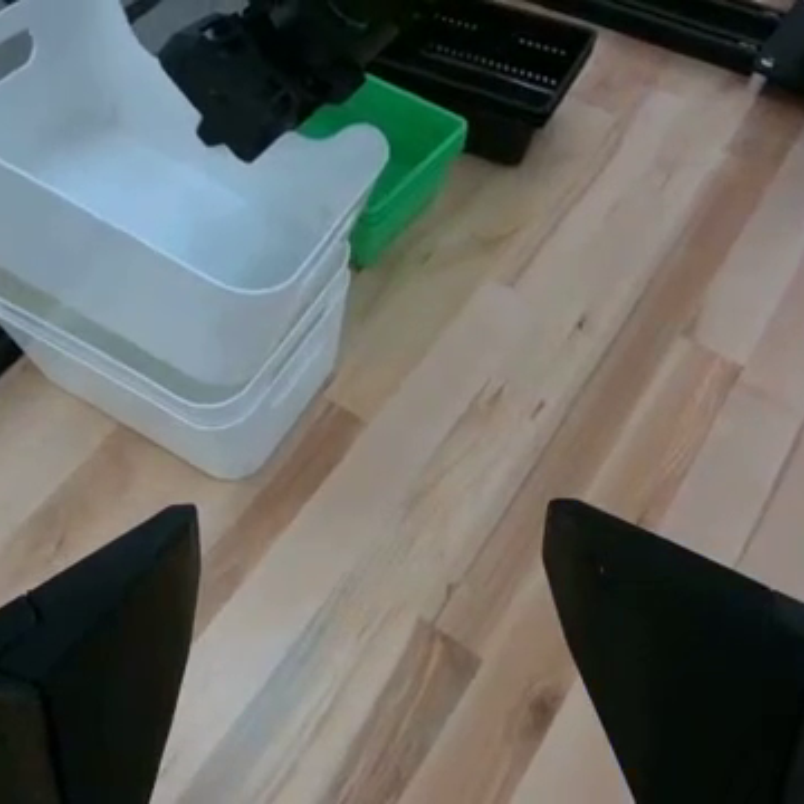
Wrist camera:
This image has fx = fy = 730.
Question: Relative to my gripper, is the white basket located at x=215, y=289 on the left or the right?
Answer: left

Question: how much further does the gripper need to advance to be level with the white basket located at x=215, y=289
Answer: 20.7 centimetres

